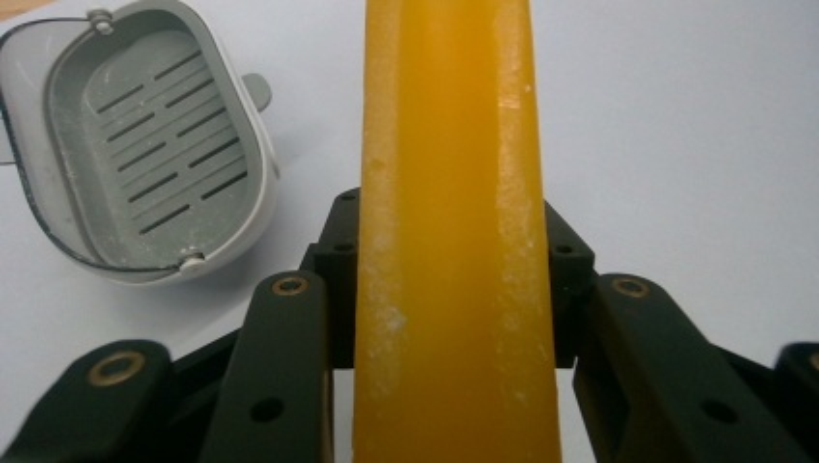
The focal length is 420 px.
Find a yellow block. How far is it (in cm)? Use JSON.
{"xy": [456, 392], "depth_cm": 6.8}
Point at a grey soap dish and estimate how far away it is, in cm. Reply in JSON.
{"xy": [145, 161], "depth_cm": 18.3}
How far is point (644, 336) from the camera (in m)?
0.065
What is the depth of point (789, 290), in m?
0.231
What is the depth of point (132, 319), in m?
0.194
